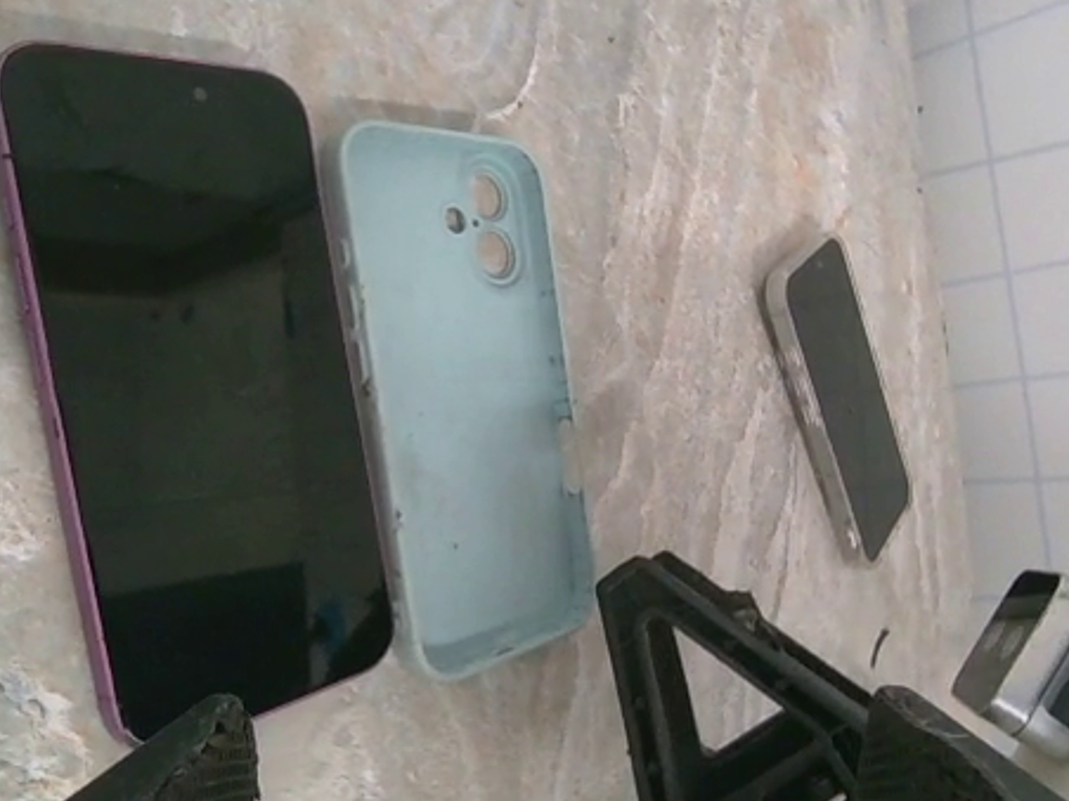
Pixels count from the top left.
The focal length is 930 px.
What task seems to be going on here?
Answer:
A gripper seems to be handling phones and a phone case, perhaps to fit a phone into the case.
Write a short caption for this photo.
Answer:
Phones and an empty case on a countertop
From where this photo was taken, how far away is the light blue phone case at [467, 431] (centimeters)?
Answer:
26.8
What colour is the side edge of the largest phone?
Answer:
Pinkish purple
